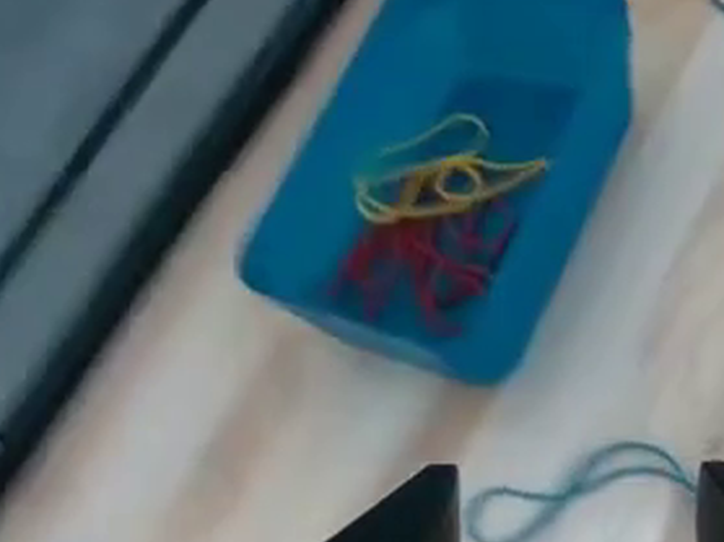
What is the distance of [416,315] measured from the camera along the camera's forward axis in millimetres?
410

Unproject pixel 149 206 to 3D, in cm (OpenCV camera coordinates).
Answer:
(-11.9, -3.5, 51.5)

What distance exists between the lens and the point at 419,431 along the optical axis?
38.6cm

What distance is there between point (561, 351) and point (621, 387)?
0.034 m

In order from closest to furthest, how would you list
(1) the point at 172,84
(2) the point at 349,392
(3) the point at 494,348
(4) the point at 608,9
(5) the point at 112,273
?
(3) the point at 494,348
(4) the point at 608,9
(2) the point at 349,392
(5) the point at 112,273
(1) the point at 172,84

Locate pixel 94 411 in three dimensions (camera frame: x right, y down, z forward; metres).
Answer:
(-0.143, 0.078, 0.483)

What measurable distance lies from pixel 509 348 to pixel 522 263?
4.0cm

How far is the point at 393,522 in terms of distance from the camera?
0.279ft

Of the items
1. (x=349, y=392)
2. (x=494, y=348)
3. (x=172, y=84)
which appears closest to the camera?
(x=494, y=348)

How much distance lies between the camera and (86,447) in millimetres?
474

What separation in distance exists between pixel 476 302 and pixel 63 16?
2.247m

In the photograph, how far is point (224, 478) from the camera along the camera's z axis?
1.390ft

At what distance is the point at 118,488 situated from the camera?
0.451m

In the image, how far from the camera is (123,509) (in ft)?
1.453

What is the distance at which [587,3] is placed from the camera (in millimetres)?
384

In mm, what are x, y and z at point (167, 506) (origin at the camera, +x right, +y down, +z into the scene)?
(-95, 118, 431)

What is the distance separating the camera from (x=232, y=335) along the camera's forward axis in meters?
0.464

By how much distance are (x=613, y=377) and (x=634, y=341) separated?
0.062ft

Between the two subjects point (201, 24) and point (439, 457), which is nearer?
point (439, 457)

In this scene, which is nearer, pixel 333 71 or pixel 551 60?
pixel 551 60

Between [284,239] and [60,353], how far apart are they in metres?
0.168

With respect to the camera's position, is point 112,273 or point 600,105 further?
point 112,273

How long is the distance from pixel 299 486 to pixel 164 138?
1.674 m
